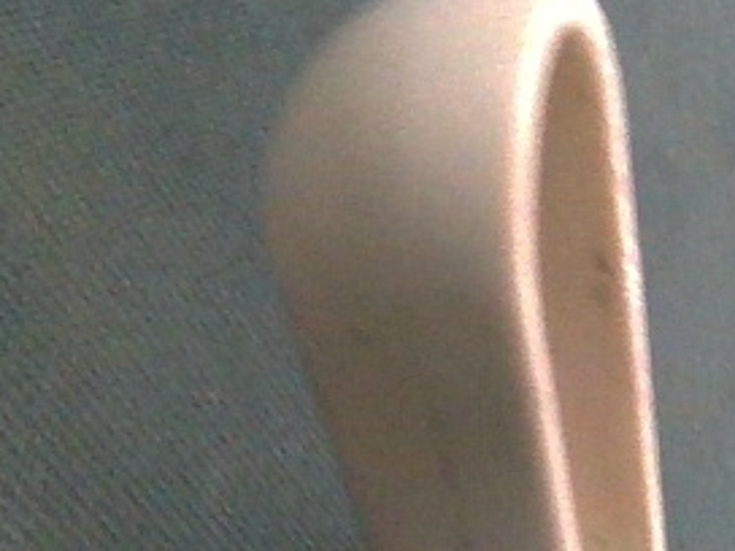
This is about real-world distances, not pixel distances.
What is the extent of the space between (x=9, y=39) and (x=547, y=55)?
0.339 feet

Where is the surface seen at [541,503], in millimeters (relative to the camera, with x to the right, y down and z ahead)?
(11, 14, 66)

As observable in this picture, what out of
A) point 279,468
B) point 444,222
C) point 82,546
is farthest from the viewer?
point 279,468

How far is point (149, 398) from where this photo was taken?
0.16 m

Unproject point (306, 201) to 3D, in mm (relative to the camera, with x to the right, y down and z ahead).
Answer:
(-4, -4, 66)

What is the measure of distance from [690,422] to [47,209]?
0.29 m

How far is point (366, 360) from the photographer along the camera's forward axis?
0.216 feet

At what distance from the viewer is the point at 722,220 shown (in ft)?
1.64

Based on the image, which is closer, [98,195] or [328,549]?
[98,195]

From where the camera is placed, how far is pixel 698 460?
383 millimetres

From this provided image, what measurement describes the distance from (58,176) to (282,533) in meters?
0.07

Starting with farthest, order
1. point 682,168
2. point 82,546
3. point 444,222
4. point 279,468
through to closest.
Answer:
point 682,168
point 279,468
point 82,546
point 444,222

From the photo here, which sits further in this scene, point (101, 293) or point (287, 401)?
point (287, 401)

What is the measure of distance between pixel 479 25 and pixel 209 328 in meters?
0.11

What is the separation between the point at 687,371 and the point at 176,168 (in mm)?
279

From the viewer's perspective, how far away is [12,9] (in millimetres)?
150

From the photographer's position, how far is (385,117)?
2.54 inches

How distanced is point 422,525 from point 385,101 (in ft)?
0.09

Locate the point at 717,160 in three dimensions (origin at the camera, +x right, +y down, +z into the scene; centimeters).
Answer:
(16.3, -5.3, 51.4)

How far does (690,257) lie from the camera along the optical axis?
1.428 ft

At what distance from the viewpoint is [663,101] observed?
1.507 ft

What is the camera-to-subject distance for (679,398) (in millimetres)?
385

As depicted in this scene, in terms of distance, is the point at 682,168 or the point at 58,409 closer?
the point at 58,409
